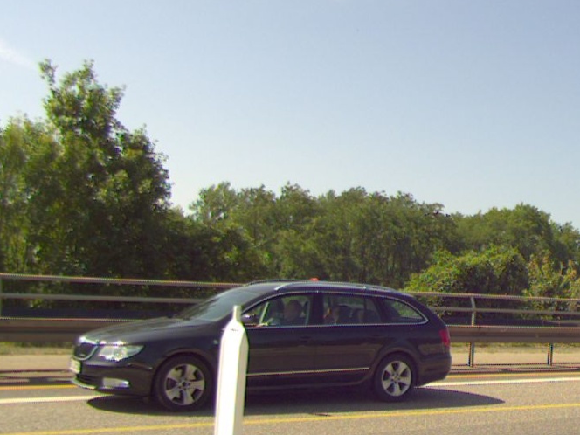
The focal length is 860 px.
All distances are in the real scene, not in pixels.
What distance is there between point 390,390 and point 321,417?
245cm

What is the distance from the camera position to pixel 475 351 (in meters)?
11.5

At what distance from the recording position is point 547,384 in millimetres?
12930

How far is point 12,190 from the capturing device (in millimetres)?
18445

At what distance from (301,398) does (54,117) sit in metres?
9.73

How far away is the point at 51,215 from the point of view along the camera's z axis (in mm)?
18189

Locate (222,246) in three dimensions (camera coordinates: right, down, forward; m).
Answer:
(-1.35, 0.62, 19.02)

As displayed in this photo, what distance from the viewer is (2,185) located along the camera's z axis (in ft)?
57.3

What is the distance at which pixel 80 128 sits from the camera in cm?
1869

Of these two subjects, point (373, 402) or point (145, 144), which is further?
point (145, 144)

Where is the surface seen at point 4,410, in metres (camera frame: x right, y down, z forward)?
(-2.90, 1.98, 9.68)

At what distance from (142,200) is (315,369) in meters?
8.38

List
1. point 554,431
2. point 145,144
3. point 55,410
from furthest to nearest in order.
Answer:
1. point 145,144
2. point 55,410
3. point 554,431

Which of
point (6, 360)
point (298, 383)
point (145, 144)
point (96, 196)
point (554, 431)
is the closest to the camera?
point (554, 431)

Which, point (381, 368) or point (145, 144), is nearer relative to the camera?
point (381, 368)

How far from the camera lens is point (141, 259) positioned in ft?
60.6

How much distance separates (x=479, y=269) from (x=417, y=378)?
1114cm

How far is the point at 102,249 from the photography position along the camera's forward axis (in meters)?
18.1

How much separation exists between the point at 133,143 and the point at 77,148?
181 centimetres

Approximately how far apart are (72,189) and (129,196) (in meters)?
1.15

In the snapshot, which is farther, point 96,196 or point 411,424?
point 96,196

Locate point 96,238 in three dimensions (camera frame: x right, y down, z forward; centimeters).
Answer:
(-362, 47, 1793)

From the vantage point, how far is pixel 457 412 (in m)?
9.97
